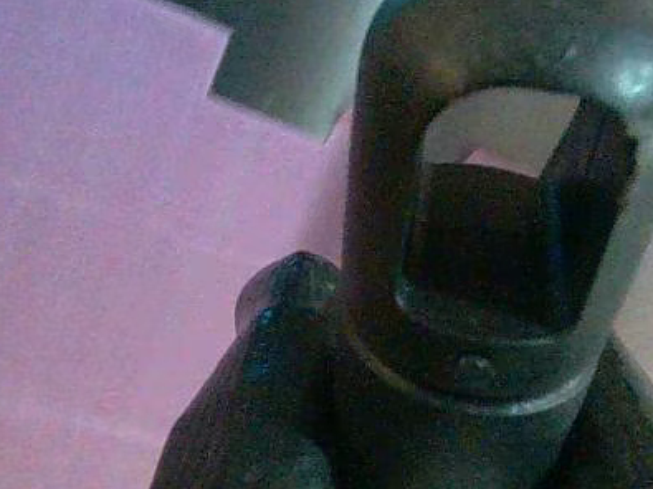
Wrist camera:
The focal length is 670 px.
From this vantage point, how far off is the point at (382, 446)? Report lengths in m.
0.063 metres
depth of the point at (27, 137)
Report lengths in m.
0.334 metres
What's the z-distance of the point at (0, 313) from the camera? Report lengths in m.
0.375 metres
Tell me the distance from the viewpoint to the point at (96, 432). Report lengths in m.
0.425 metres
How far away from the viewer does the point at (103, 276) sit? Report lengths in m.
0.375 metres
